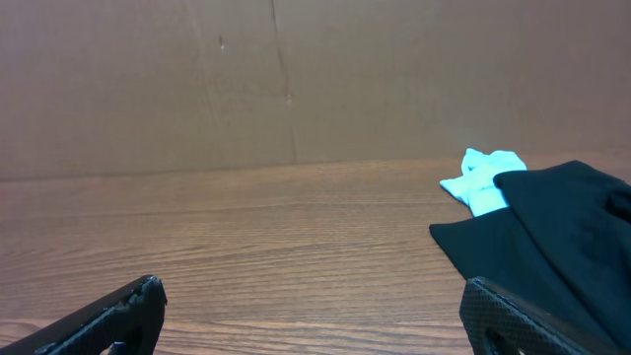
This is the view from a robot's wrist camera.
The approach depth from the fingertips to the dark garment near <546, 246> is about 20.2 cm.
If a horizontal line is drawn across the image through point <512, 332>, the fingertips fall above it.
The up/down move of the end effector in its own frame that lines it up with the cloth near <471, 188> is 13.9 cm down.
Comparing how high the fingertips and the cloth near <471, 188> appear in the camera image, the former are lower.
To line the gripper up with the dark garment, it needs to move 24.4 cm right.
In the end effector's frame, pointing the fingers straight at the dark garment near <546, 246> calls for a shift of 24.4 cm right and 13.4 cm down.
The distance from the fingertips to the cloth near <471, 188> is 43.9 cm.
